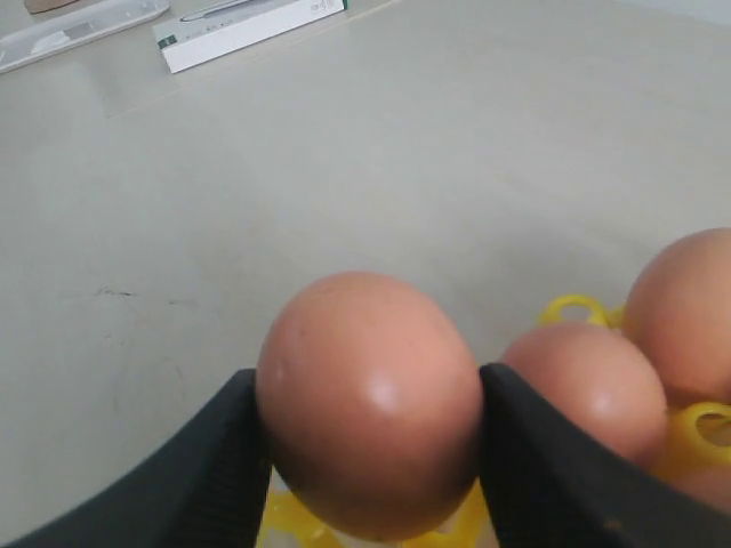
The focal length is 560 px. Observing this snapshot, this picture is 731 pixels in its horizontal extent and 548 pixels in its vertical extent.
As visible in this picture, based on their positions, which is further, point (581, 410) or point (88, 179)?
point (88, 179)

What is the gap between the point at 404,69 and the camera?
45.6 centimetres

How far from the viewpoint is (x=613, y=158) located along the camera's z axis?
1.000ft

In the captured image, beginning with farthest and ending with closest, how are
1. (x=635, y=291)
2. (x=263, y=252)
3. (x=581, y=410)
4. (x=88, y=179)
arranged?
(x=88, y=179) > (x=263, y=252) > (x=635, y=291) > (x=581, y=410)

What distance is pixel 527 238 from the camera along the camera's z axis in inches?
10.71

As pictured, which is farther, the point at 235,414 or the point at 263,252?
the point at 263,252

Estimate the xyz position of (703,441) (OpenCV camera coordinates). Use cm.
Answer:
(7.7, 4.3, 13.0)

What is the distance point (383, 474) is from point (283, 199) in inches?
10.72

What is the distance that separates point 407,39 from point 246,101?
154 mm

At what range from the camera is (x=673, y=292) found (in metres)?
0.15

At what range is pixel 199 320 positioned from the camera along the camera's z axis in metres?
0.28

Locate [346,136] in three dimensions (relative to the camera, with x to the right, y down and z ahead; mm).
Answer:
(-12, -81, 393)

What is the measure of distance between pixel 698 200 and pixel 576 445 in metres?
0.23

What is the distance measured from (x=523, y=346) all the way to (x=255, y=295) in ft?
0.57

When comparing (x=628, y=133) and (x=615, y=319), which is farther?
(x=628, y=133)

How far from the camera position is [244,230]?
332 mm

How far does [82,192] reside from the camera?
16.42 inches

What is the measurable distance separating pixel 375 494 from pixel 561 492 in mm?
31

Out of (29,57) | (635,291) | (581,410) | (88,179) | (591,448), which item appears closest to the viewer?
(591,448)

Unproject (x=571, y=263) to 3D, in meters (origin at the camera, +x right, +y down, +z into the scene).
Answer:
(0.093, 0.005, 0.253)

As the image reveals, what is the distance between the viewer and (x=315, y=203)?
0.34 meters

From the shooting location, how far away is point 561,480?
0.245 feet

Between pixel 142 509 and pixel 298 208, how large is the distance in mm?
274
